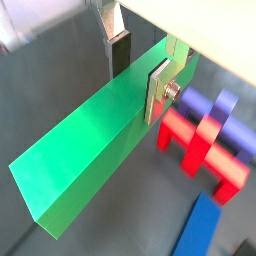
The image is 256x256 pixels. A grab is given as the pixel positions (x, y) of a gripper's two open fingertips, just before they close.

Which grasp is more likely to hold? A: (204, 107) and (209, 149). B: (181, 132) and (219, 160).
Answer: B

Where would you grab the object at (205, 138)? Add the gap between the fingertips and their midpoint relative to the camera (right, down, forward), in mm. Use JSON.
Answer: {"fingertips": [[197, 120], [204, 167]], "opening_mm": 78, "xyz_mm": [136, 18, 280]}

